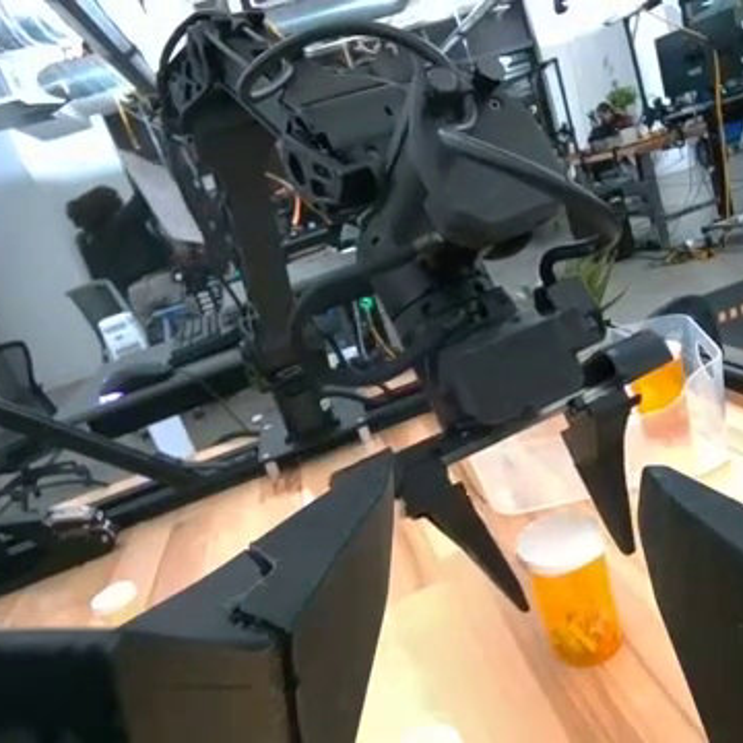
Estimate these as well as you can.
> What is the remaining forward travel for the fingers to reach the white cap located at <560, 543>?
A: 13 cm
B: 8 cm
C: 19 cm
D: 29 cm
C: 19 cm
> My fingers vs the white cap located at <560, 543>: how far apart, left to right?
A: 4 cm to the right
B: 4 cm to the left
A: 4 cm to the right
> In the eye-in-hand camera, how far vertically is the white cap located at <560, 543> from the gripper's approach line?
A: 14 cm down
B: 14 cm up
A: 14 cm down
